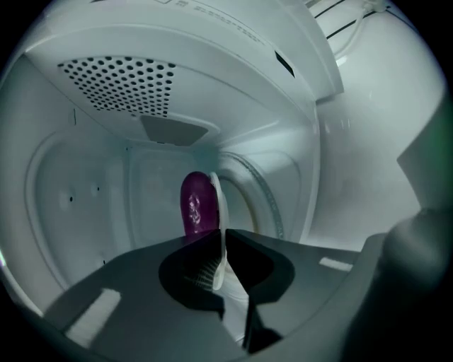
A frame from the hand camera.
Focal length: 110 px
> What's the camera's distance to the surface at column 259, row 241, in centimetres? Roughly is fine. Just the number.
7
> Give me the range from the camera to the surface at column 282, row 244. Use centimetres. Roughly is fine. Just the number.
6
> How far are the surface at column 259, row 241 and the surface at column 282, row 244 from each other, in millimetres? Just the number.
17
